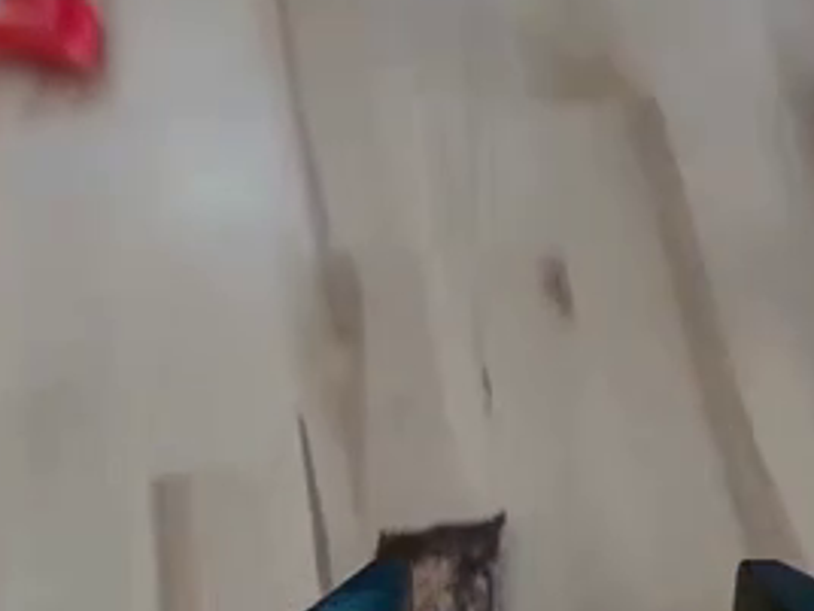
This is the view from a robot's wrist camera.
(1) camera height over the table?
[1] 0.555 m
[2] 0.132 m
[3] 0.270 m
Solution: 3
